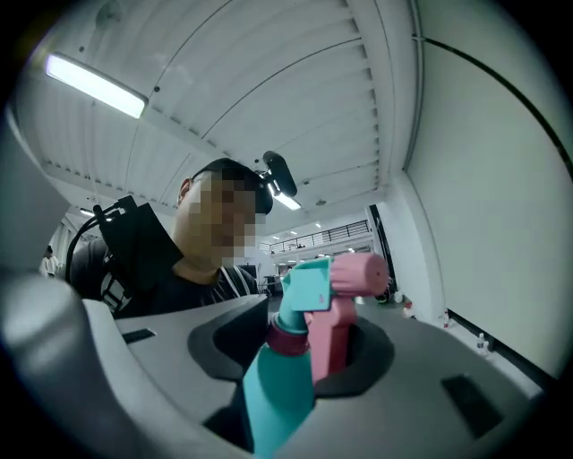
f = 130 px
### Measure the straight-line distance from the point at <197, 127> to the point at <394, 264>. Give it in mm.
It's about 4849 mm.

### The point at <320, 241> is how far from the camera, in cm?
Around 581.7 cm.

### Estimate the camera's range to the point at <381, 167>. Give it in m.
Maybe 1.859 m.

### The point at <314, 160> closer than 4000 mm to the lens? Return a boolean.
True

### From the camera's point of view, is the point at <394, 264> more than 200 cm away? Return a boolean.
True

